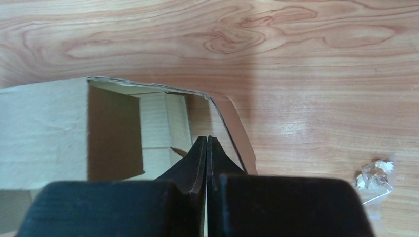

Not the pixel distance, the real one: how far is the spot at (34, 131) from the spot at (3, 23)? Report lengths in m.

0.168

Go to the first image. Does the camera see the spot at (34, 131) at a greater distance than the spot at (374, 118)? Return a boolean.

false

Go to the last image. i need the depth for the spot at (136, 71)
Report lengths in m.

0.185

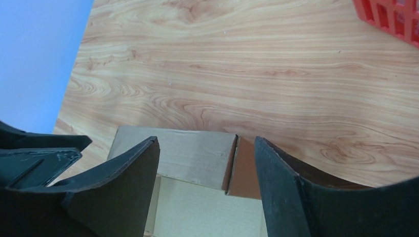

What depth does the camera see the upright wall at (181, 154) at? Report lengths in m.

0.215

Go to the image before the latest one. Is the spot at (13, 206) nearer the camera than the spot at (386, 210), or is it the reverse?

spot at (386, 210)

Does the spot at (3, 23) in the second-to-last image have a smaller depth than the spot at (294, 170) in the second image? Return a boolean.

false

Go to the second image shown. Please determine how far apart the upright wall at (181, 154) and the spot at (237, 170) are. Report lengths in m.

0.057

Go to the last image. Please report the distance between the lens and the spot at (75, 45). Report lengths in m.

0.664

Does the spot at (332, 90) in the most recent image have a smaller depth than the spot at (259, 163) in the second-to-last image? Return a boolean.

false

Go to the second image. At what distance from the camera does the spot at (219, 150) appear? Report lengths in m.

0.197

